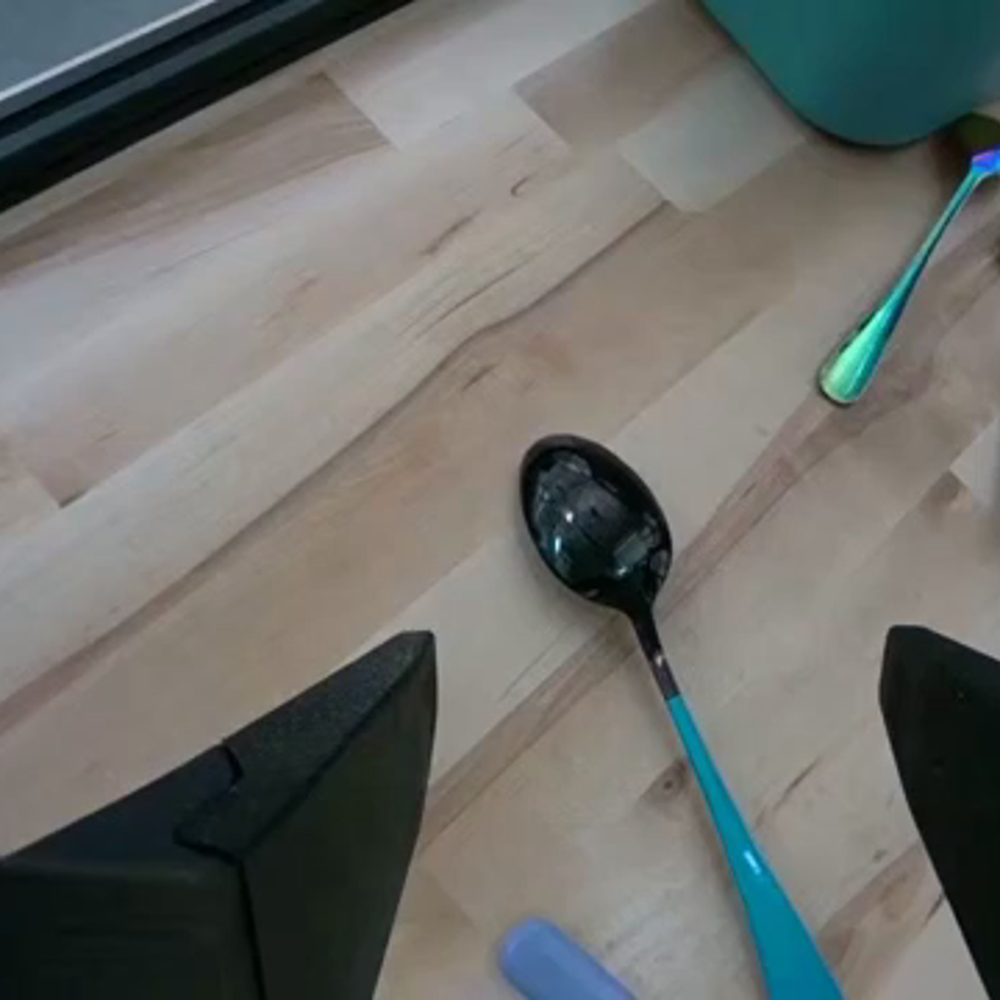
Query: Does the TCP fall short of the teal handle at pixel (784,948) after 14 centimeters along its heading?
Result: No.
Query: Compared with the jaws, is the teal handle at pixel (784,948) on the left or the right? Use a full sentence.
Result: In this image, the teal handle at pixel (784,948) sits on the gripper's right.
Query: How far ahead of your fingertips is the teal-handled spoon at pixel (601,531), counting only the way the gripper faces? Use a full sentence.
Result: The along-axis distance from the fingertips to the teal-handled spoon at pixel (601,531) works out to 0.160 meters.
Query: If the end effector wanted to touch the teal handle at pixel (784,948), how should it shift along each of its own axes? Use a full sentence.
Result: In the end effector's own frame, reaching the teal handle at pixel (784,948) takes a move of 0.047 meters to the right, 0.146 meters down and 0.097 meters forward.
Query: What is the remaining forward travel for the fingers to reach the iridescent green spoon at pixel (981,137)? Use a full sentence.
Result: Along the gripper's pointing direction, the iridescent green spoon at pixel (981,137) lies ahead of the fingertips by 0.311 meters.
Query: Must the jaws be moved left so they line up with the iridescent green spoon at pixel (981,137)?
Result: No.
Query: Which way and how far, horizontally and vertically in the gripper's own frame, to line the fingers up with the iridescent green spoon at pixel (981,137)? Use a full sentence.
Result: Aligning the claw with the iridescent green spoon at pixel (981,137) in gripper coordinates takes 0.158 meters to the right and 0.073 meters up.
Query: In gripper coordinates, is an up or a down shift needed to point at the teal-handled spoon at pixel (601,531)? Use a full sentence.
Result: In gripper coordinates, the vertical direction toward the teal-handled spoon at pixel (601,531) is down.
